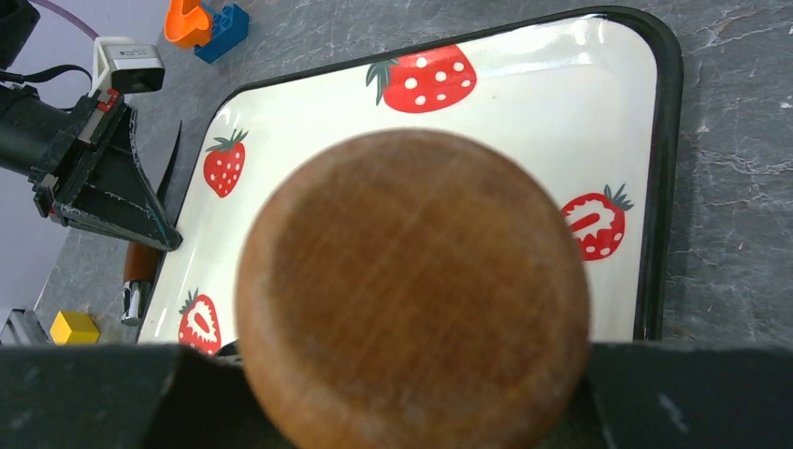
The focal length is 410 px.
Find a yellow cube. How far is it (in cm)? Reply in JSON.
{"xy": [73, 331], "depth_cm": 39.2}
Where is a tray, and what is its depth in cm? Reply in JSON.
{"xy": [555, 86], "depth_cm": 20.5}
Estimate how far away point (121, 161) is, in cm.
32.1
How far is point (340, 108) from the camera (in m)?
0.289
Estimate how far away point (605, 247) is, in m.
0.172
